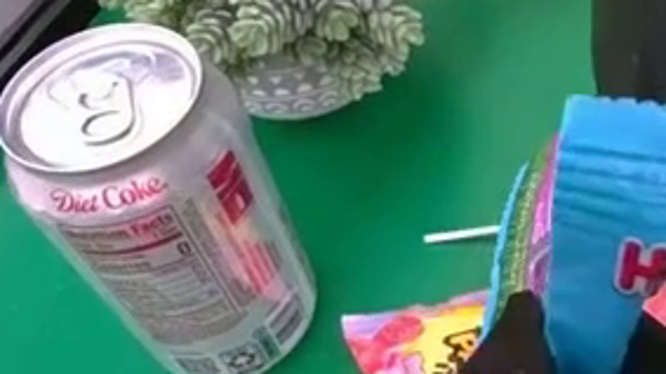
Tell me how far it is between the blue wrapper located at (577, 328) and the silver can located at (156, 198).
14.6 centimeters
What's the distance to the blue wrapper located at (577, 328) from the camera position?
7.9 centimeters
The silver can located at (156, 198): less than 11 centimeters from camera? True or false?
false
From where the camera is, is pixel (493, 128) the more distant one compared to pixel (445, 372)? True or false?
true
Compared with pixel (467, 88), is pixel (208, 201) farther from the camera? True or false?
false
